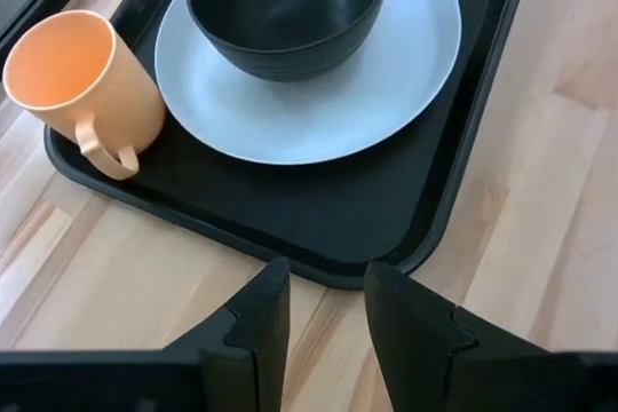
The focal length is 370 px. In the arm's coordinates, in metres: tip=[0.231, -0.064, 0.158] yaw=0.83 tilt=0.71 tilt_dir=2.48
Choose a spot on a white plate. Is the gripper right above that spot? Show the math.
White plate: at (274, 124)
Spot straight below the gripper: (326, 317)
Offset right in the image ≈ -0.038 m
Offset up in the image ≈ 0.155 m
Image right, in the arm's axes = (cos(yaw), sin(yaw)) = (cos(0.83), sin(0.83)) = (0.675, 0.738)
Image up, in the arm's axes = (-sin(yaw), cos(yaw)) = (-0.738, 0.675)
Move = offset right × image right + offset up × image up = -0.038 × (0.675, 0.738) + 0.155 × (-0.738, 0.675) = (-0.140, 0.077) m
New position = tip + move = (0.231, -0.064) + (-0.140, 0.077) = (0.091, 0.013) m
Distance to move = √((-0.140)² + 0.077²) = 0.160 m
Lined up (within 0.02 m)? 0.160 ≥ 0.02, so no
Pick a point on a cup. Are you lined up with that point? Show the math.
Cup: at (78, 80)
Spot straight below the gripper: (326, 317)
Offset right in the image ≈ -0.189 m
Offset up in the image ≈ 0.178 m
Image right, in the arm's axes = (cos(yaw), sin(yaw)) = (cos(0.83), sin(0.83)) = (0.675, 0.738)
Image up, in the arm's axes = (-sin(yaw), cos(yaw)) = (-0.738, 0.675)
Move = offset right × image right + offset up × image up = -0.189 × (0.675, 0.738) + 0.178 × (-0.738, 0.675) = (-0.259, -0.019) m
New position = tip + move = (0.231, -0.064) + (-0.259, -0.019) = (-0.028, -0.083) m
Distance to move = √((-0.259)² + (-0.019)²) = 0.260 m
Lined up (within 0.02 m)? 0.260 ≥ 0.02, so no
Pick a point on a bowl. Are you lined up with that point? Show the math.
Bowl: at (286, 39)
Spot straight below the gripper: (326, 317)
Offset right in the image ≈ -0.026 m
Offset up in the image ≈ 0.233 m
Image right, in the arm's axes = (cos(yaw), sin(yaw)) = (cos(0.83), sin(0.83)) = (0.675, 0.738)
Image up, in the arm's axes = (-sin(yaw), cos(yaw)) = (-0.738, 0.675)
Move = offset right × image right + offset up × image up = -0.026 × (0.675, 0.738) + 0.233 × (-0.738, 0.675) = (-0.190, 0.138) m
New position = tip + move = (0.231, -0.064) + (-0.190, 0.138) = (0.041, 0.074) m
Distance to move = √((-0.190)² + 0.138²) = 0.235 m
Lined up (within 0.02 m)? 0.235 ≥ 0.02, so no
